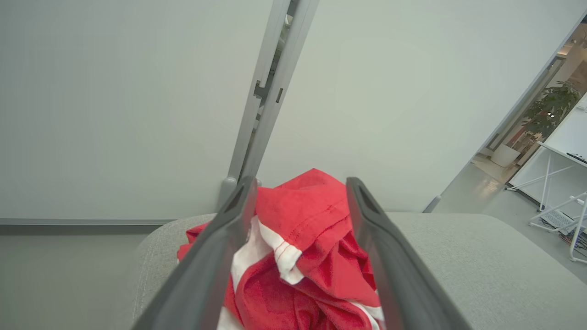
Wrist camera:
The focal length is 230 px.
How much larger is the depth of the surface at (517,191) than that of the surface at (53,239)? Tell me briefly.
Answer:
1909 mm farther.
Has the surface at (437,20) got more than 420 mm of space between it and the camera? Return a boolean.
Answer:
true
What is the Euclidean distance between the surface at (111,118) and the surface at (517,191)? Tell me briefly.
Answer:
Approximately 3534 mm.
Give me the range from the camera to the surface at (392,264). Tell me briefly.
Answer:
It's roughly 66 mm from the lens.
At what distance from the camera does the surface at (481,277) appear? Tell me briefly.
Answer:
Maybe 394 mm.
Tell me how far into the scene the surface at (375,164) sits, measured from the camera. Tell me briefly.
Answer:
Maybe 752 mm.
